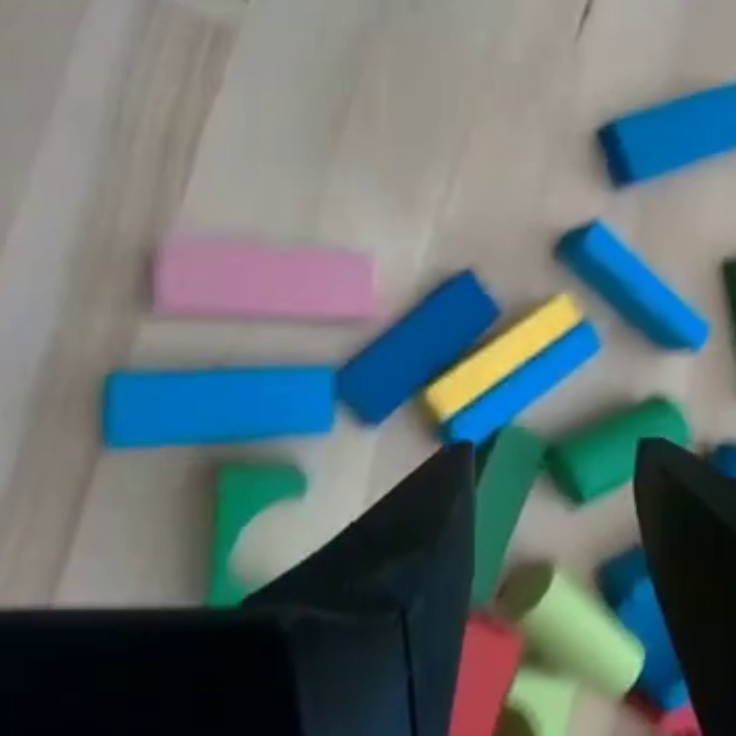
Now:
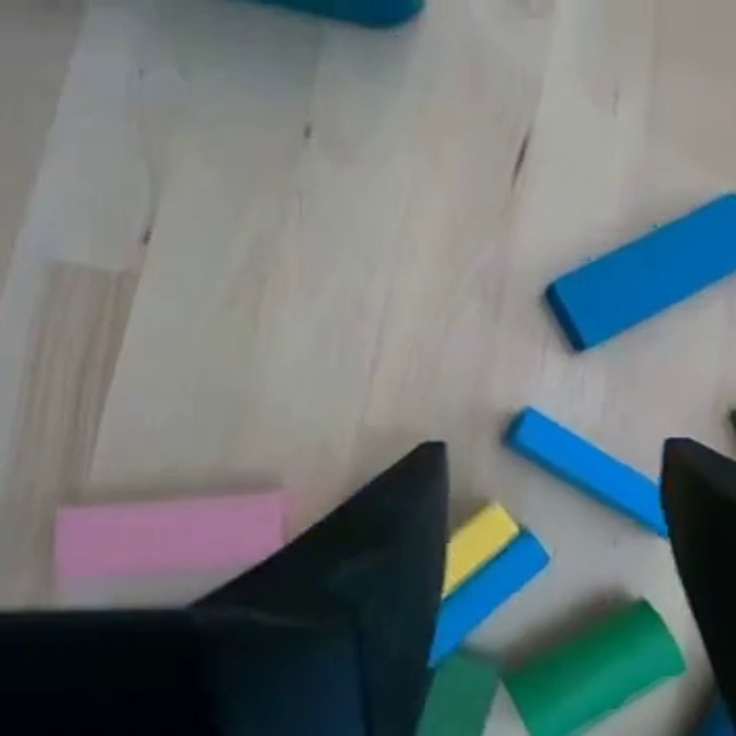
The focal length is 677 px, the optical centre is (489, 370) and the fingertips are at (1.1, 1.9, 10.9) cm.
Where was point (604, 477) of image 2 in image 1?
[646, 288]
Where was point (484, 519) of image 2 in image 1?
[554, 307]
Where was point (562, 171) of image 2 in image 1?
[621, 28]
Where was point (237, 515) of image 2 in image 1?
[335, 273]
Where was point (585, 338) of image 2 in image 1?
[632, 173]
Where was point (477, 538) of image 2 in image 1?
[548, 322]
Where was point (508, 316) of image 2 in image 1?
[569, 144]
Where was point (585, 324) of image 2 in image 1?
[637, 159]
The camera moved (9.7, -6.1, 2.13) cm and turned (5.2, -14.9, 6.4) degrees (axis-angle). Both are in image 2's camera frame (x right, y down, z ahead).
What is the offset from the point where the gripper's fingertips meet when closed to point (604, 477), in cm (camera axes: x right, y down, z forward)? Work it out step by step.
Same point in image 1: (646, 288)
Lens distortion: small
Corrected for the turn = (646, 288) rotated by (-5.2, 14.9, -6.4) degrees = (838, 316)
Disparity in x = 838 - 604 = 234 px
Pixels from centre = 838 - 489 = 349 px
Depth = (focal length * move right - pixels from centre * move ahead) / disparity = (677 * 9.7 - 349 * 2.13) / 234 = (6566.9 - 743.37) / 234 = 5823.53 / 234 = 24.9 cm
Right of the camera = (x - centre x) * depth / focal length = (604 - 489) * 24.9 / 677 = 4.2 cm
Down from the camera = (y - centre y) * depth / focal length = (477 - 370) * 24.9 / 677 = 3.9 cm
Offset = (right, down, depth) - fingertips = (4.2, 3.9, 24.9) - (1.1, 1.9, 10.9) = (3.1, 2.0, 14.0) cm
Between the fingers? no
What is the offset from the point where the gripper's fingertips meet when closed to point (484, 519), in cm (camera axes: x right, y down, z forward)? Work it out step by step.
Same point in image 1: (554, 307)
Lens distortion: small
Corrected for the turn = (554, 307) rotated by (-5.2, 14.9, -6.4) degrees = (735, 349)
Disparity in x = 735 - 484 = 251 px
Pixels from centre = 735 - 489 = 246 px
Depth = (focal length * move right - pixels from centre * move ahead) / disparity = (677 * 9.7 - 246 * 2.13) / 251 = (6566.9 - 523.98) / 251 = 6042.92 / 251 = 24.1 cm
Right of the camera = (x - centre x) * depth / focal length = (484 - 489) * 24.1 / 677 = -0.2 cm
Down from the camera = (y - centre y) * depth / focal length = (519 - 370) * 24.1 / 677 = 5.3 cm
Offset = (right, down, depth) - fingertips = (-0.2, 5.3, 24.1) - (1.1, 1.9, 10.9) = (-1.3, 3.4, 13.2) cm
Between the fingers? no
